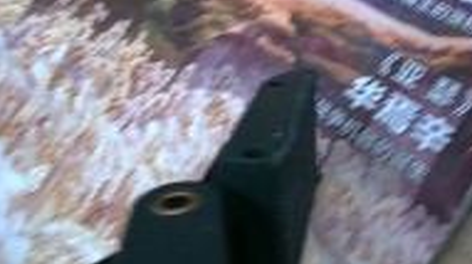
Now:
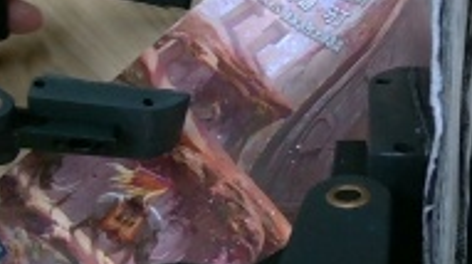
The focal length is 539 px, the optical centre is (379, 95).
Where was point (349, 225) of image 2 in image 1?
on the gripper
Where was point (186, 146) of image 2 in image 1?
out of view
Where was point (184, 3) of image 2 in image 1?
out of view
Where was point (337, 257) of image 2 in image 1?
on the gripper
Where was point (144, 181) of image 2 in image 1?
out of view
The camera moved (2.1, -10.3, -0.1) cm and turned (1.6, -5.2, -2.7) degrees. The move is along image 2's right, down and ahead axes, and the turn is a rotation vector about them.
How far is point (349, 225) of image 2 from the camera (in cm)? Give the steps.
Same point in image 1: it moves with the camera, so can't triangulate
Depth ~ 6.6 cm
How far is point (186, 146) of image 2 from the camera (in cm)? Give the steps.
Same point in image 1: out of view, so can't triangulate
Depth ~ 18.1 cm
